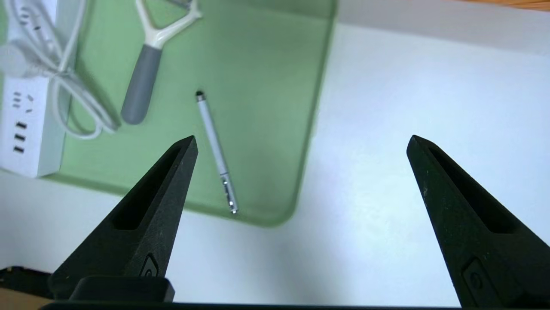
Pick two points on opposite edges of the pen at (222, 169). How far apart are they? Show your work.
Real span: about 14.3 cm
Edge pixels: (198, 91), (236, 213)
Span in pixels = sqrt((236 - 198)^2 + (213 - 91)^2) = 128 px
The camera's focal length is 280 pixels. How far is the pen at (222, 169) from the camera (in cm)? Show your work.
Distance = focal length * real span / span in pixels = 280 * 14.3 / 128 = 31.3 cm
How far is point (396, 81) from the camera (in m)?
0.281
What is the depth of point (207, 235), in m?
0.339
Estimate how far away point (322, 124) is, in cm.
29.8
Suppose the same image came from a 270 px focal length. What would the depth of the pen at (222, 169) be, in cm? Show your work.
Distance = focal length * real span / span in pixels = 270 * 14.3 / 128 = 30.2 cm
